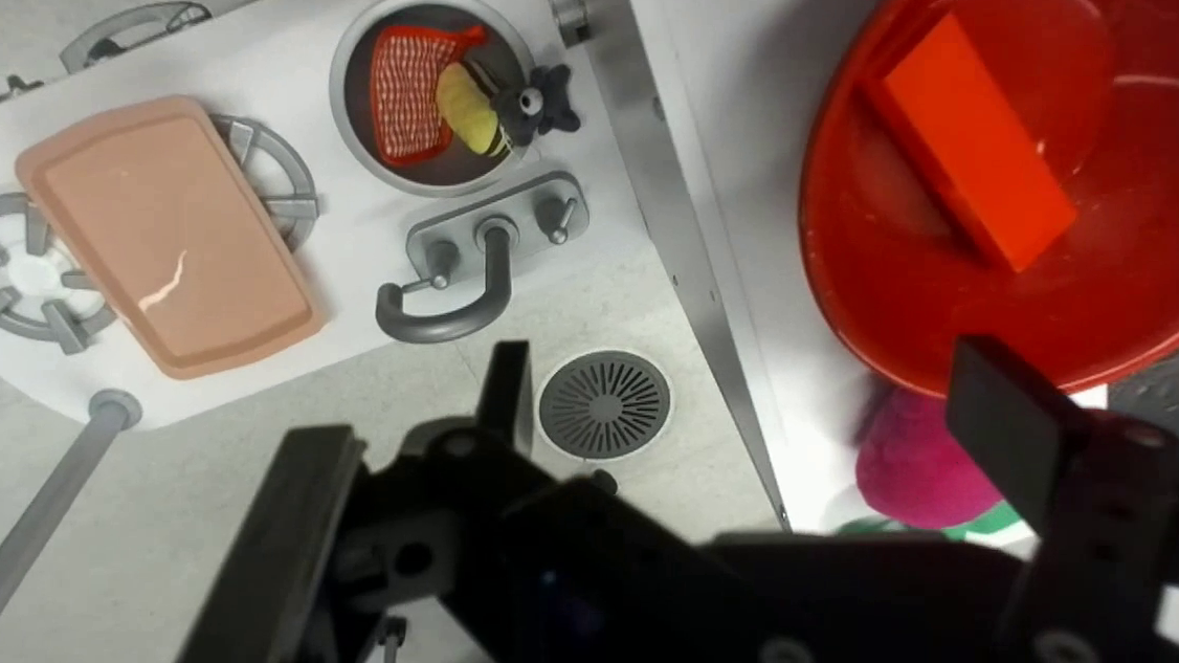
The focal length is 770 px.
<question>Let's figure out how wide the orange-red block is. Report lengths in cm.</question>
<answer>Around 3.0 cm across.</answer>
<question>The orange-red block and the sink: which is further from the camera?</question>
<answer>The sink is the farther one.</answer>
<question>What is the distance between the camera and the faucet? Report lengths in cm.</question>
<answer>Depth: 52.2 cm.</answer>
